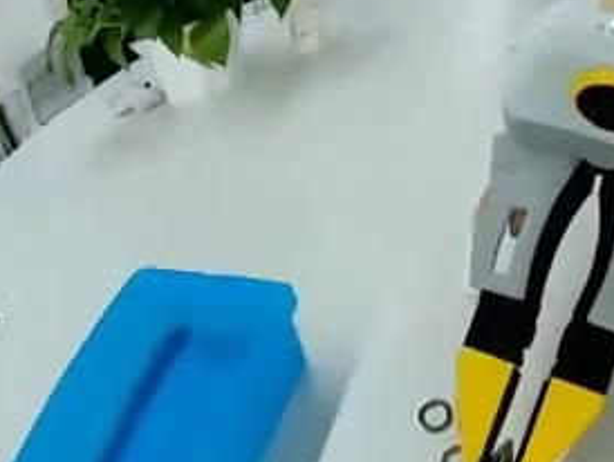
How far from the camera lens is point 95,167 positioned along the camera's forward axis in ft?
2.08

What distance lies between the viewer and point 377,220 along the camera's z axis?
1.167 feet

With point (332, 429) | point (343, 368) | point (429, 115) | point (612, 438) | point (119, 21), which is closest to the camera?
point (612, 438)

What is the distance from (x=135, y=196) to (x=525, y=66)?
1.494ft

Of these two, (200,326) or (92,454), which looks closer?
(92,454)

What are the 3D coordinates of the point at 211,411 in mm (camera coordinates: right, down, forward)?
(-58, 97, 252)

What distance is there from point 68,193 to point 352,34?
0.58 metres

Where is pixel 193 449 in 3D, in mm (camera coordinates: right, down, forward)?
(-68, 112, 234)

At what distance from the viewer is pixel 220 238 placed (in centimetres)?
38.9

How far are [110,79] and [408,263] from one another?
1155 millimetres

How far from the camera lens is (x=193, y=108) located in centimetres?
69.5

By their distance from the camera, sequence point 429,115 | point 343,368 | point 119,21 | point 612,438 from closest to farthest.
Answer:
point 612,438 → point 343,368 → point 429,115 → point 119,21

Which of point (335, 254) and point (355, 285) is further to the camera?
point (335, 254)

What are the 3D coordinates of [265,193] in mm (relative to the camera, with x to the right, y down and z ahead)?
(-38, -34, 428)

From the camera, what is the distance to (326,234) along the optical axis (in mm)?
357

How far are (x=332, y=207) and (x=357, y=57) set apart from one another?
436mm

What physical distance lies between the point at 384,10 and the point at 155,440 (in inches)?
41.83

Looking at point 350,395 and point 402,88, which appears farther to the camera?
point 402,88

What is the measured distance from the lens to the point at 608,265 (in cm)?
13.8

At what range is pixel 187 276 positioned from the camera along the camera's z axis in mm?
273

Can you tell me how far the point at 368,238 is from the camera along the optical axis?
1.120ft

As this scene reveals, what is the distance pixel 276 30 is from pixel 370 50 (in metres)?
0.40

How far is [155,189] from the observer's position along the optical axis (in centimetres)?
50.1
